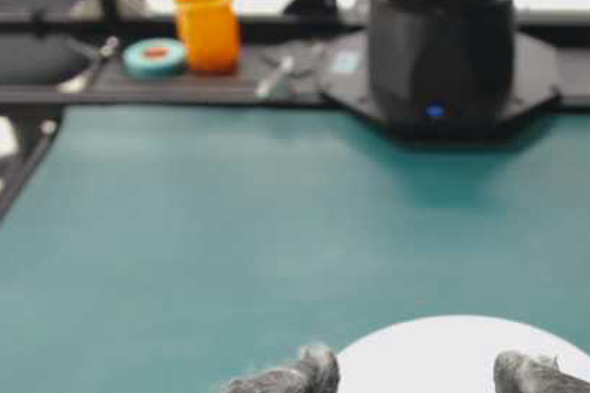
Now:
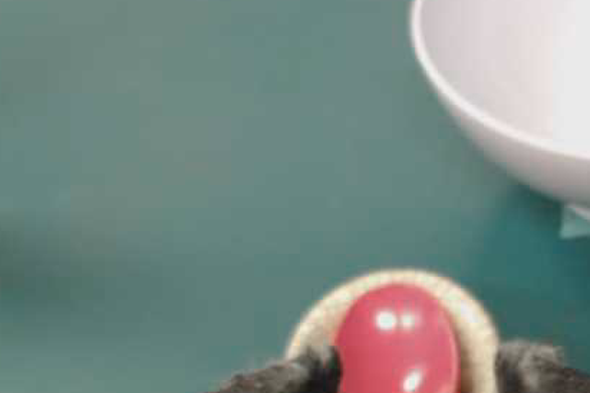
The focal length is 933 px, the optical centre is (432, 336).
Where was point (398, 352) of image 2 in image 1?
out of view
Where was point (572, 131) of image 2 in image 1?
out of view
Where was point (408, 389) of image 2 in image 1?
out of view
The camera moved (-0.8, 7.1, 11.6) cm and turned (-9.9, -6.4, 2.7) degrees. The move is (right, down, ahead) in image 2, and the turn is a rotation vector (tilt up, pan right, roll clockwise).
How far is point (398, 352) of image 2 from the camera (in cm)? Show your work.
In image 1: out of view, so can't triangulate
Depth by eye ≈ 27.0 cm
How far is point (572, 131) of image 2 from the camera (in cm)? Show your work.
In image 1: out of view, so can't triangulate
Depth by eye ≈ 33.9 cm
